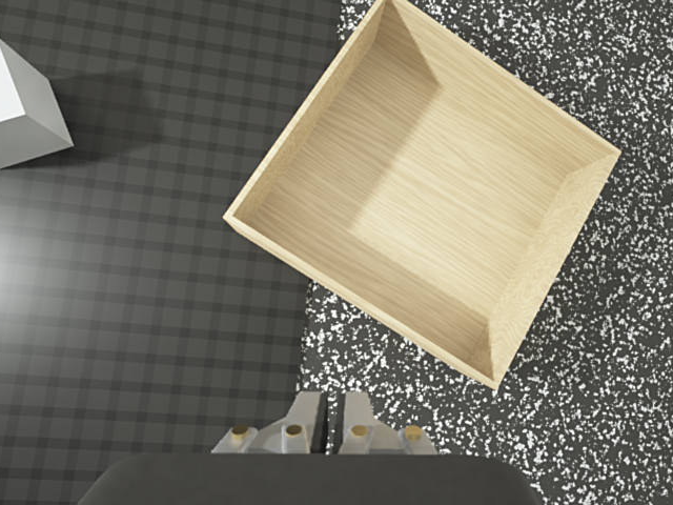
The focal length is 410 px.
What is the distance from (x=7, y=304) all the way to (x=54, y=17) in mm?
207

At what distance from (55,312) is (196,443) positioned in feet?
0.427

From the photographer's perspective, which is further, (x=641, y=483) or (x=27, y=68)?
(x=641, y=483)

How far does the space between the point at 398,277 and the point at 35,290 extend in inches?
9.87

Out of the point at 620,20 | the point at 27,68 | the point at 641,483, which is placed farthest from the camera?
the point at 620,20

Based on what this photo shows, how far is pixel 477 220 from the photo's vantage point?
31.8 centimetres

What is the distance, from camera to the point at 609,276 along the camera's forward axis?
0.328m

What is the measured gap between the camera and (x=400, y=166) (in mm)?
317

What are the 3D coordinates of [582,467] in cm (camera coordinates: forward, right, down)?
(31.0, 19.6, 17.1)

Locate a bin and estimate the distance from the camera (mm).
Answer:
(428, 189), 317 mm

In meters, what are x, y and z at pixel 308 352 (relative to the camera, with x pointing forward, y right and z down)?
(0.303, -0.019, 0.074)

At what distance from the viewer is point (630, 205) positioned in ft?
1.105

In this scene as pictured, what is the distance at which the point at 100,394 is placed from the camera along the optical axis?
0.286 metres

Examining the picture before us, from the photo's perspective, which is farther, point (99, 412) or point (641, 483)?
point (641, 483)

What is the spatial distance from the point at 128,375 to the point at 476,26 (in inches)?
15.17

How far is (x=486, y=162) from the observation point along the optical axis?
0.323 metres

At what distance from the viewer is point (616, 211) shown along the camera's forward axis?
33.5 cm

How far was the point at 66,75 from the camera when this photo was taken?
1.005 feet
